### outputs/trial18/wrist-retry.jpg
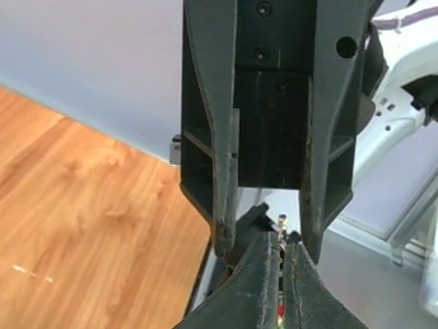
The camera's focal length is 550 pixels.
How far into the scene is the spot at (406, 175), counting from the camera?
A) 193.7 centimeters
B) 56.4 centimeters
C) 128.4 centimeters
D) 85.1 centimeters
D)
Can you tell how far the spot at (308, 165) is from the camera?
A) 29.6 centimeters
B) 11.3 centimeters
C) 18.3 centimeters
C)
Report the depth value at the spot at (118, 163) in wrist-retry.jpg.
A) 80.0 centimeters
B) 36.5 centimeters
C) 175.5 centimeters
A)
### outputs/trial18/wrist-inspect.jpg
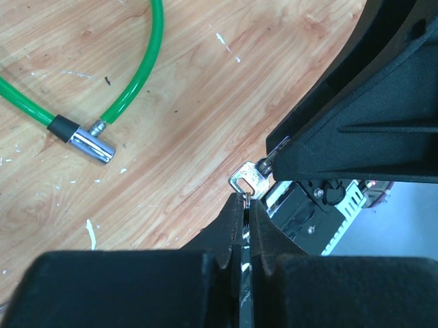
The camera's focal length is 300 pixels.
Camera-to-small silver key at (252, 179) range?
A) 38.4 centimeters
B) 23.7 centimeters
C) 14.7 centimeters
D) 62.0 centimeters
C)
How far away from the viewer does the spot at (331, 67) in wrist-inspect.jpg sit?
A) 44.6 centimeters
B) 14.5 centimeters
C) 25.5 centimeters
B)
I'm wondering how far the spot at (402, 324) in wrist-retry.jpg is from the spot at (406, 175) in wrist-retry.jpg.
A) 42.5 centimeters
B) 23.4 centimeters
B)
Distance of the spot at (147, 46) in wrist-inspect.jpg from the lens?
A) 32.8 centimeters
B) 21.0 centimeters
A)
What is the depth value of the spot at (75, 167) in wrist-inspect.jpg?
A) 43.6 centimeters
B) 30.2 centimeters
B)
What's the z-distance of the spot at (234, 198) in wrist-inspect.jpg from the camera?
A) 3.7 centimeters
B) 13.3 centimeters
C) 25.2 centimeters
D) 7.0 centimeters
B)
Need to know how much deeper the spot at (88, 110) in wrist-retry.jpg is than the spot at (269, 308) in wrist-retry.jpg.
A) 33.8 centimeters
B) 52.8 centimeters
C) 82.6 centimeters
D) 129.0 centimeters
C)
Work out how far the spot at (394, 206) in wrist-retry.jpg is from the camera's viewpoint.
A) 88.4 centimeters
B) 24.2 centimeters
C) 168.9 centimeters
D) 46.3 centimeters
A)
